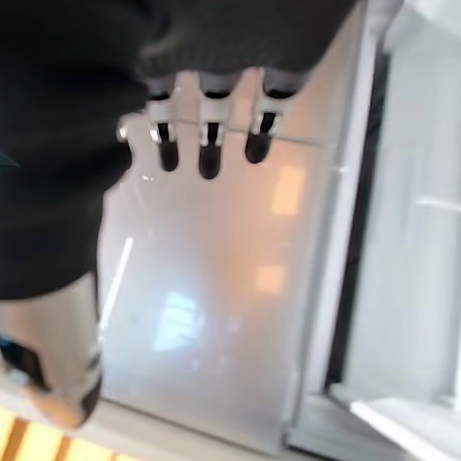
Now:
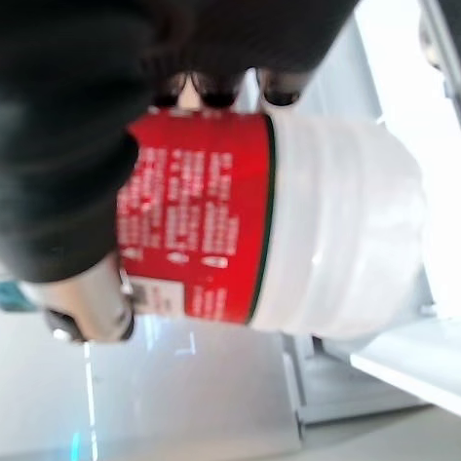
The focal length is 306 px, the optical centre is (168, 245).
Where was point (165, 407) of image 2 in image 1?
[177, 371]
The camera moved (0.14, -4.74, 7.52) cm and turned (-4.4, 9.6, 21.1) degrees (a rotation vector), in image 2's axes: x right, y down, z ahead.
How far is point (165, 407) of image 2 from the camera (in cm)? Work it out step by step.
Match in image 1: (177, 371)
Lens distortion: small
Corrected for the turn = (177, 371) rotated by (4.4, -9.6, -21.1) degrees = (167, 342)
Disparity in y = 342 − 407 = -65 px
Pixels from centre = 342 − 245 = 97 px
Depth = (focal length × move down − pixels from centre × move ahead) ÷ disparity = (306 × (-4.74) − 97 × 7.52) ÷ (-65) = (-1450.44 − 729.44) ÷ (-65) = -2179.88 ÷ (-65) = 33.5 cm
